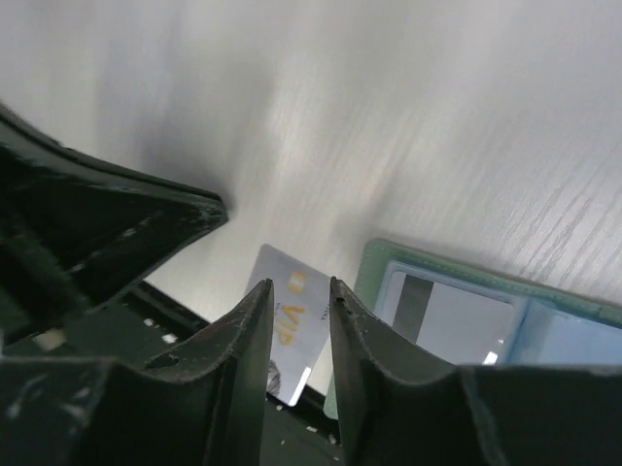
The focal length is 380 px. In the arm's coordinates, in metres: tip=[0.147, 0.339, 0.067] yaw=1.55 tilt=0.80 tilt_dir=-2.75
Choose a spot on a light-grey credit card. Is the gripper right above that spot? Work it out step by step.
Light-grey credit card: pixel (301, 286)
Going straight down, the gripper lands at: (340, 261)
Offset right in the picture: about -0.022 m
Offset up in the picture: about -0.015 m
Picture right, in the arm's axes = (cos(yaw), sin(yaw)) = (cos(1.55), sin(1.55)) = (0.021, 1.000)
Picture up, in the arm's axes = (-sin(yaw), cos(yaw)) = (-1.000, 0.021)
Move = offset right * picture right + offset up * picture up = -0.022 * (0.021, 1.000) + (-0.015) * (-1.000, 0.021) = (0.015, -0.022) m
New position = tip + move = (0.147, 0.339) + (0.015, -0.022) = (0.162, 0.317) m
Distance to move = sqrt(0.015^2 + (-0.022)^2) = 0.027 m
Lined up (within 0.02 m)? 0.027 >= 0.02, so no
